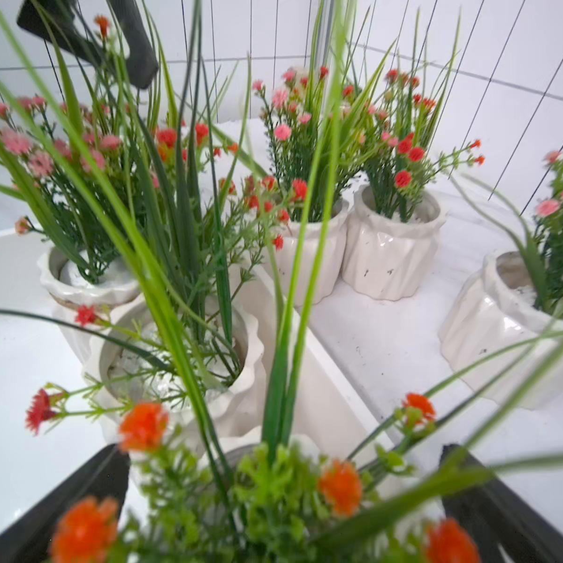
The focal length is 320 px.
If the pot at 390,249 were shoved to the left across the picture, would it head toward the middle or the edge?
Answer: The middle
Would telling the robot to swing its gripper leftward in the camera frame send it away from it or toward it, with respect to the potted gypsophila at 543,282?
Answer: Away from it
